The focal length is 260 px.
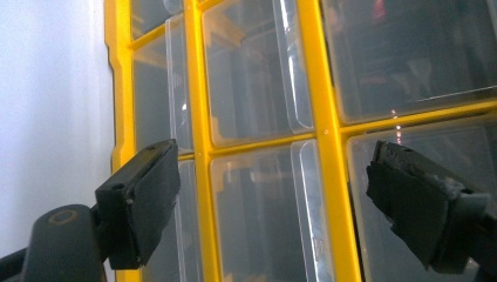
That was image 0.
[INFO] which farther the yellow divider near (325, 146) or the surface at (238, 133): The surface at (238, 133)
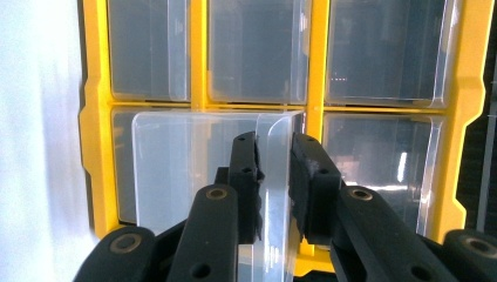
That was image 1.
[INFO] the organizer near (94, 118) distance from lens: 9in
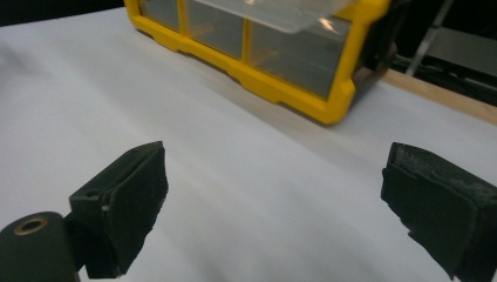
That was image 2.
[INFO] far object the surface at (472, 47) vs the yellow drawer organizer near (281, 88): The surface at (472, 47)
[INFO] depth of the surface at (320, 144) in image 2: 10in
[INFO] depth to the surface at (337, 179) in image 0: 6in
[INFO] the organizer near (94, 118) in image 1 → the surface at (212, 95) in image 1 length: 4in
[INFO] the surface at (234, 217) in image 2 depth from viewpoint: 7in
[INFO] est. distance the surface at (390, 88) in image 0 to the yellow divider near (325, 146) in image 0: 2in
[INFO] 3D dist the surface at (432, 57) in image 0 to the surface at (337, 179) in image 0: 3in
